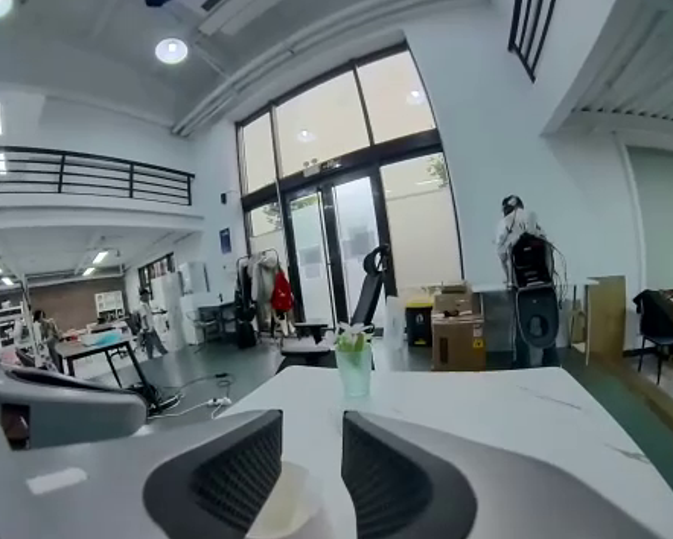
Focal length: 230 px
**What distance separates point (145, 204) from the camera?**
Point (145, 204) sits about 308.6 centimeters away.

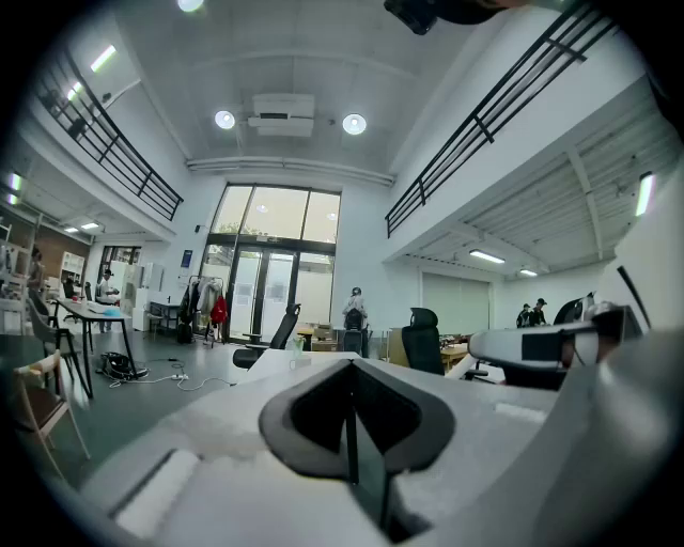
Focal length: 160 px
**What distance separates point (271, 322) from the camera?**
Point (271, 322) sits about 330.6 centimeters away.

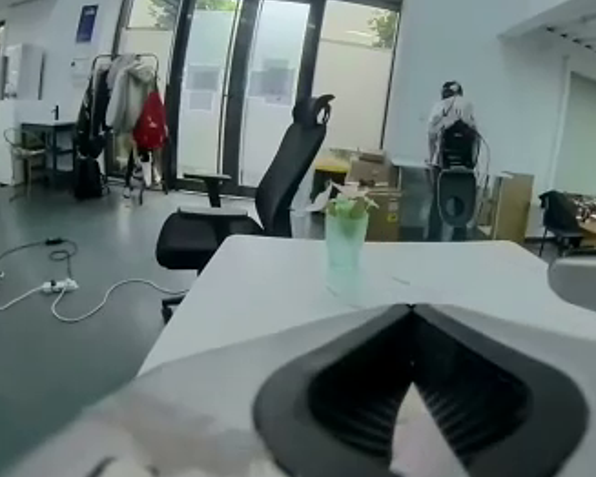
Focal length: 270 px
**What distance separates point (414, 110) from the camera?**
Point (414, 110) sits about 226.3 centimeters away.

